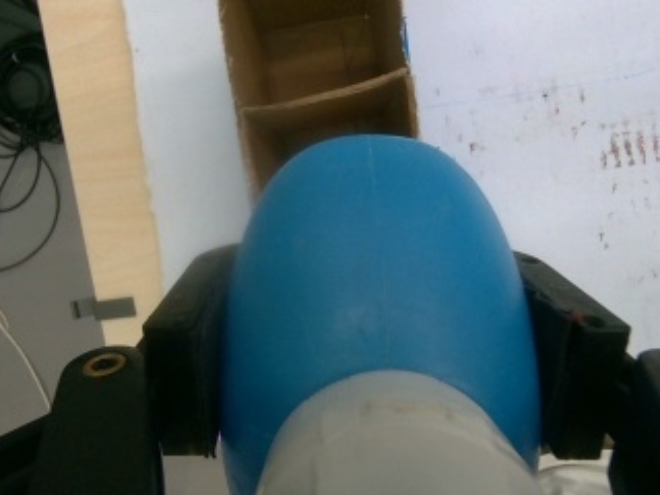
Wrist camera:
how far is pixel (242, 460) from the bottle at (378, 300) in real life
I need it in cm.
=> My estimate is 3.5 cm.
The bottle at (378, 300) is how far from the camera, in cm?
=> Looks like 7.1 cm.
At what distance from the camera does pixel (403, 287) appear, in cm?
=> Somewhere near 7.2 cm.
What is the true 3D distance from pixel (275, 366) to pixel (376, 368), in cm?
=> Somewhere around 1.6 cm.
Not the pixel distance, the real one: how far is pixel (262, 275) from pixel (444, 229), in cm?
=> About 3.3 cm, straight-line.
